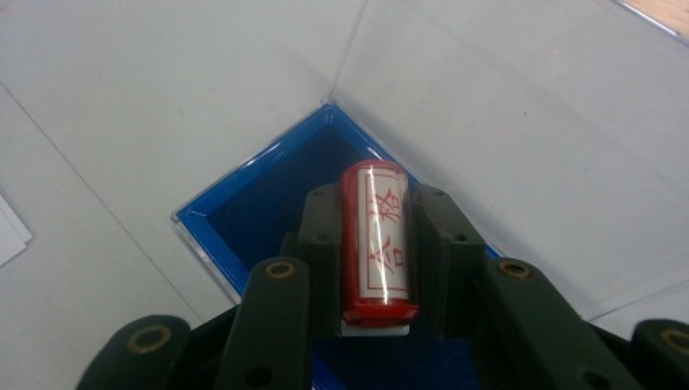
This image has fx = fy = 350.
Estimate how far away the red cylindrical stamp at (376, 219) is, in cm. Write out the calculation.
Real span ≈ 4.2 cm
Endpoints: (375, 161), (380, 327)
Span in the image = sqrt((380 - 375)^2 + (327 - 161)^2) = 166 px
Distance from the camera = focal length * real span / span in the image = 350 * 4.2 / 166 = 8.9 cm
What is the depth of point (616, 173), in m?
0.17
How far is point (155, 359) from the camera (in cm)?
5.2
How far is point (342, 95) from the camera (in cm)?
18.4
